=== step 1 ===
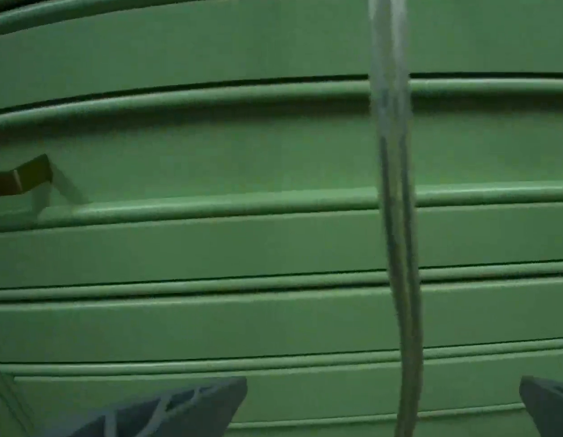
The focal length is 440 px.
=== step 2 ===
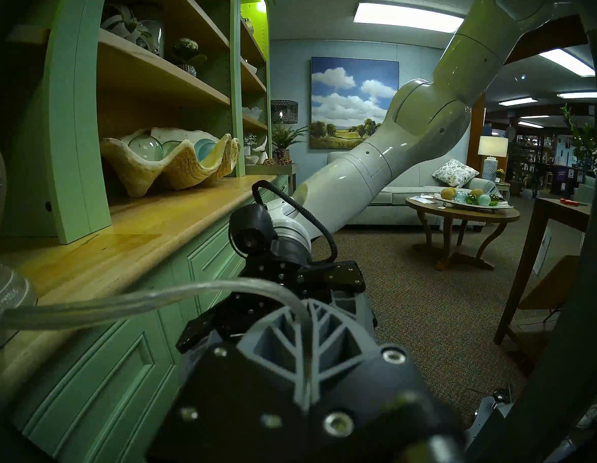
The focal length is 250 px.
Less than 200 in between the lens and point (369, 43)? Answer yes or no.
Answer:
Yes
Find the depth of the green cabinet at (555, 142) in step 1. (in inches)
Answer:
Around 6.7 in
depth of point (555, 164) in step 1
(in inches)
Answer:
Around 6.8 in
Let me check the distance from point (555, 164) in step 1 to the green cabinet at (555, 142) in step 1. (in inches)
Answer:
Around 0.4 in
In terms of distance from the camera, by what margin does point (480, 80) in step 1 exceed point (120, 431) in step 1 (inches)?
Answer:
Around 3.1 in
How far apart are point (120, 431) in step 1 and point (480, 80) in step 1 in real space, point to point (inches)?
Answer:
Around 6.5 in
